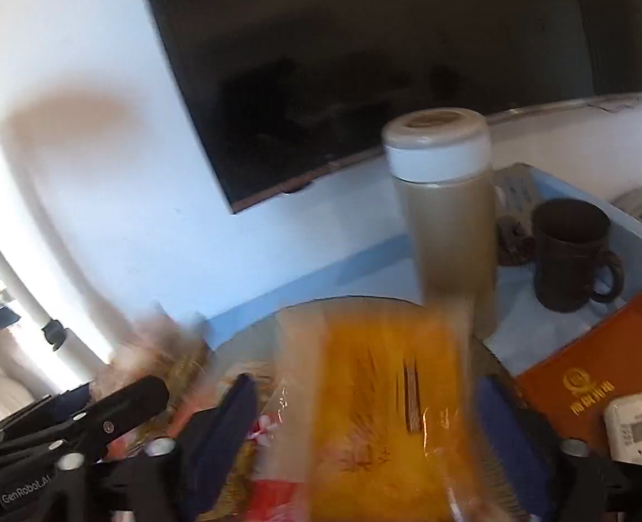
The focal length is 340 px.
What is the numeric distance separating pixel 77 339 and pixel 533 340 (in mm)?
526

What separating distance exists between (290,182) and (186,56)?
14.3cm

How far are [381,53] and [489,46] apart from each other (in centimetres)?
11.5

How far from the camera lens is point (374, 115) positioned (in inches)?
10.73

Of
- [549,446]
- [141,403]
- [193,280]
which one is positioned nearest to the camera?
[549,446]

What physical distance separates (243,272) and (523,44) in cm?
43.0

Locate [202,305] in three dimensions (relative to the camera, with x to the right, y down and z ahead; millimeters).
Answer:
(-165, 58, 448)

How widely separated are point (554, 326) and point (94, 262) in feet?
1.751

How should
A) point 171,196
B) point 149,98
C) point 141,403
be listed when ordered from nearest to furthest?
point 141,403 → point 149,98 → point 171,196

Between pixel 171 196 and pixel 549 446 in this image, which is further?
pixel 171 196

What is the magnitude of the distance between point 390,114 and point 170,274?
0.324 meters

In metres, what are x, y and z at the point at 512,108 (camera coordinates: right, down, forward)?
(0.191, -0.165, 0.288)

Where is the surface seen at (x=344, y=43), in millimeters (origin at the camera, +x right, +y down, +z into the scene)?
(13, -178, 238)

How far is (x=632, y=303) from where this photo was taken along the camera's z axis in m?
0.209

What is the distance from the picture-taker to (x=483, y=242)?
22.3cm

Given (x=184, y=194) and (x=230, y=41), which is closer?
(x=230, y=41)

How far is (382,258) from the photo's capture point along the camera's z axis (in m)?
0.435

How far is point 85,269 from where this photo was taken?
37.8 centimetres

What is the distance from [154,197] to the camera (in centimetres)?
36.3

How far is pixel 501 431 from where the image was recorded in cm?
7.7

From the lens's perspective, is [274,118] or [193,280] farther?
[193,280]

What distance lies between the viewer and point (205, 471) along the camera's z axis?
0.069 m

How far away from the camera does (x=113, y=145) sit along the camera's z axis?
31.9cm
